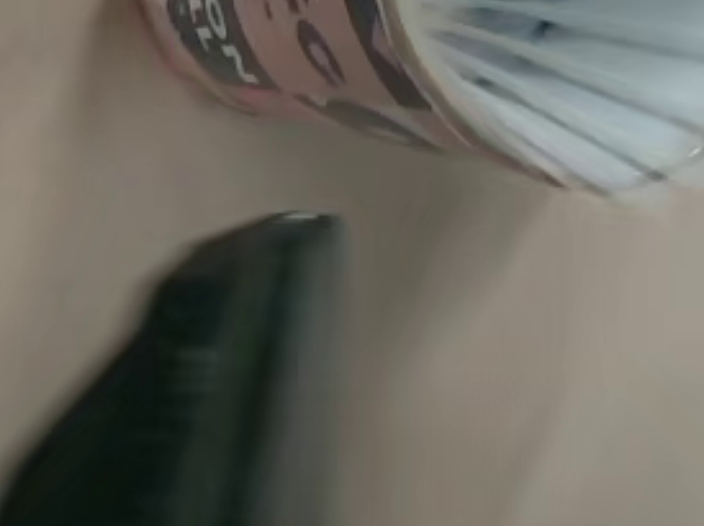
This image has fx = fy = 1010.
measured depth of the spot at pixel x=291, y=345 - 79 millimetres
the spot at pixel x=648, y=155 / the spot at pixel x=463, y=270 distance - 177 millimetres
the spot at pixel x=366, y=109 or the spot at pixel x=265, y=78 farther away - the spot at pixel x=265, y=78
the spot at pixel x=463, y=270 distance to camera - 318 millimetres
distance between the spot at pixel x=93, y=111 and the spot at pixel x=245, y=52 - 51 millimetres
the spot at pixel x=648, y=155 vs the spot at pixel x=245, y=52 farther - the spot at pixel x=245, y=52
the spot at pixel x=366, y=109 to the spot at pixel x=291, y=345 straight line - 82 millimetres
